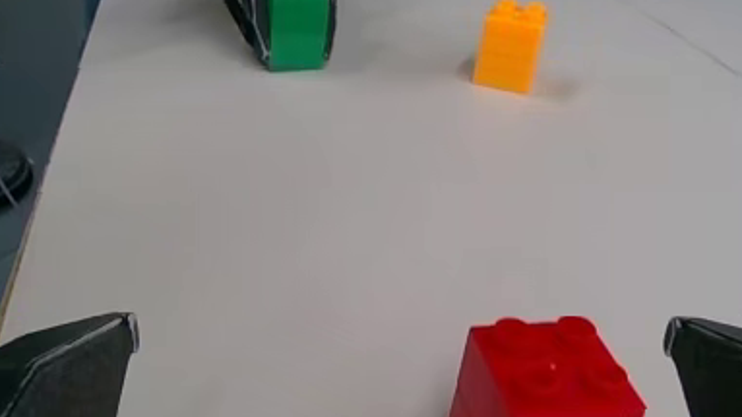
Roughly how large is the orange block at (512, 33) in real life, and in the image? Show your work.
Physical size ≈ 4.3 cm
Endpoints: (502, 87), (518, 4)
Size in the image = √((518 - 502)² + (87 - 4)²) = 85 px
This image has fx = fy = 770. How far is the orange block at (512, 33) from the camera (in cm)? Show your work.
Depth = focal length · physical size / size in the image = 770 · 4.3 / 85 = 39.0 cm
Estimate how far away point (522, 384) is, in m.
0.16
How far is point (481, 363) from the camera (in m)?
0.17
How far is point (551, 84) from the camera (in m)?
0.43
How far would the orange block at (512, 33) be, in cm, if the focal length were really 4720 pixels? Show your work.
Depth = focal length · physical size / size in the image = 4720 · 4.3 / 85 = 238.8 cm
